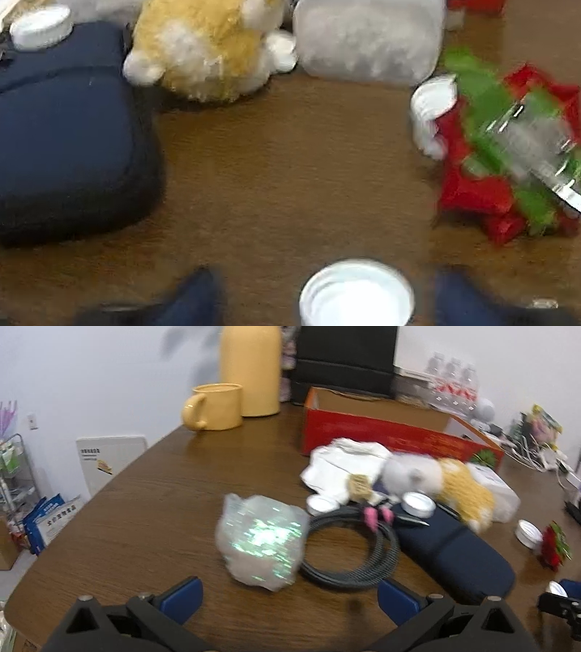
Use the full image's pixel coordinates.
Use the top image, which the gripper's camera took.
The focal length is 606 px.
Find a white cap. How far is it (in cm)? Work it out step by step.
Location: (356, 312)
Opposite edges: (299, 312), (413, 312)
Size in the image = 413 - 299 = 114 px
Actual size: about 3.1 cm
Depth = focal length * actual size / size in the image = 606 * 3.1 / 114 = 16.5 cm
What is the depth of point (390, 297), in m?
0.162
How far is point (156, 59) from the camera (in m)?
0.236
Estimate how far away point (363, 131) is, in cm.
24.8
